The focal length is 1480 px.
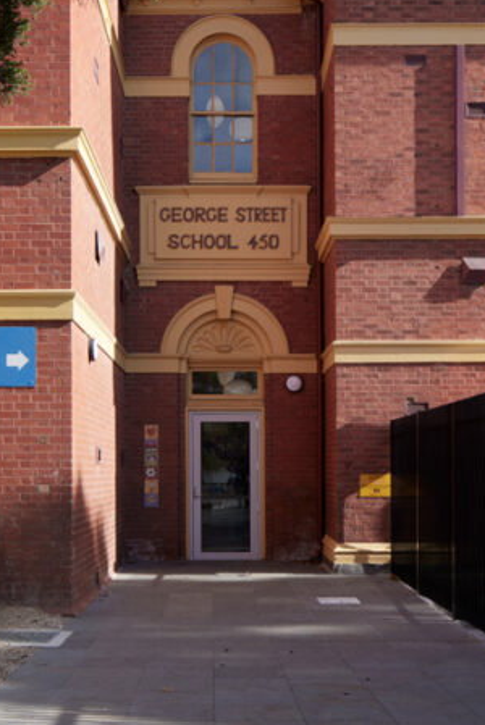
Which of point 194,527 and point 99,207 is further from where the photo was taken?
point 194,527

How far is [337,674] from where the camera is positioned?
11.2 meters

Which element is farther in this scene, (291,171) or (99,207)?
(291,171)

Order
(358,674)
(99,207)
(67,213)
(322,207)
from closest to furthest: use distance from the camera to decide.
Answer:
(358,674) → (67,213) → (99,207) → (322,207)

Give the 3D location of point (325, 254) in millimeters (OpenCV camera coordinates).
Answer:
(1192, -1550, 21168)

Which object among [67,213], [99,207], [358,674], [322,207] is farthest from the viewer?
[322,207]

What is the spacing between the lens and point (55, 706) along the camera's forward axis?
9.74 metres

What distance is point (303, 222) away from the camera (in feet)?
73.8

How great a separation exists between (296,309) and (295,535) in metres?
3.36

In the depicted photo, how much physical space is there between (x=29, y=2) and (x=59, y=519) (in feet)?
19.5

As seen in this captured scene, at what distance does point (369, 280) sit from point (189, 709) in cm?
1054

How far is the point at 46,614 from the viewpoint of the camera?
14.2 metres

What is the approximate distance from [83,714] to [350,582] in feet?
31.7

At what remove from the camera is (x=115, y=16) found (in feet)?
68.5

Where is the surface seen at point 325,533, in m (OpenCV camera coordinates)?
(1.19, 2.43, 21.76)

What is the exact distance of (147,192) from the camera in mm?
22475

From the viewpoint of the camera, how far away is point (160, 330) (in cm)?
2261

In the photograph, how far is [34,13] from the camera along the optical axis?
13.6m

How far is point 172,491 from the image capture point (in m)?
22.7

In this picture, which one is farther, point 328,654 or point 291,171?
point 291,171

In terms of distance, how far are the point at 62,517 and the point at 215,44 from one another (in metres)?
10.8

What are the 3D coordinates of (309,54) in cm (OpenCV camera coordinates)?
(105, -477, 2257)

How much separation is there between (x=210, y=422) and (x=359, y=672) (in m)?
11.8
